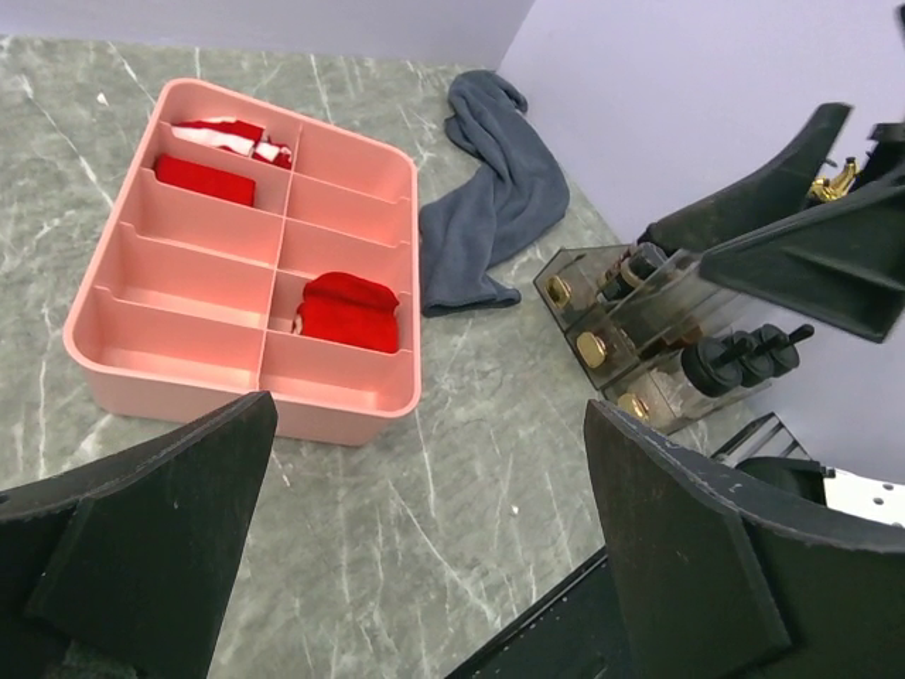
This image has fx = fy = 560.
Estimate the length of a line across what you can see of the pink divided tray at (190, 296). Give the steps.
True size: about 23.6 cm
Edges: (104, 229), (418, 334)
Apparent size = sqrt((418 - 104)^2 + (334 - 229)^2) = 331 px
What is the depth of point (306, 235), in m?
0.495
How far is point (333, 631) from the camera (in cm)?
38.7
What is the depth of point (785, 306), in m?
0.245
